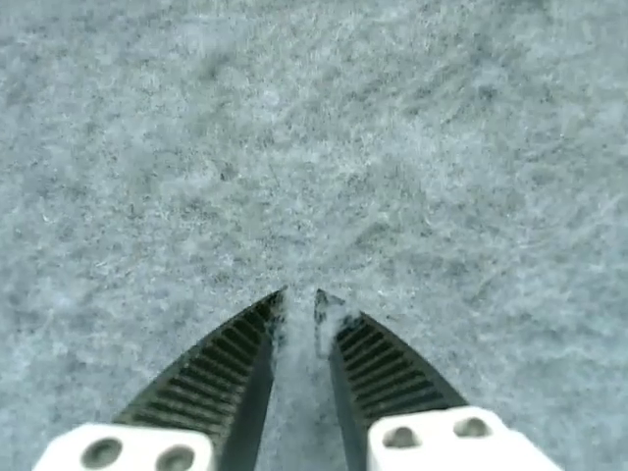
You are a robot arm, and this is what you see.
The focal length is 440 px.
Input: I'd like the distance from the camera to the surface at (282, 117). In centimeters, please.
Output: 15.0 centimeters.
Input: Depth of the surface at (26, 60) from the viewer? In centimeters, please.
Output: 16.5 centimeters.
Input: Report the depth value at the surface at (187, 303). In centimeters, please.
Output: 14.3 centimeters.
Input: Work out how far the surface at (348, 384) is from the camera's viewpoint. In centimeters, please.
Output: 9.6 centimeters.
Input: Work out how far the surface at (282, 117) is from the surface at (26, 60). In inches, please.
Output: 4.0 inches.
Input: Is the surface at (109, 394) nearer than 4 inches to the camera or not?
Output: No.
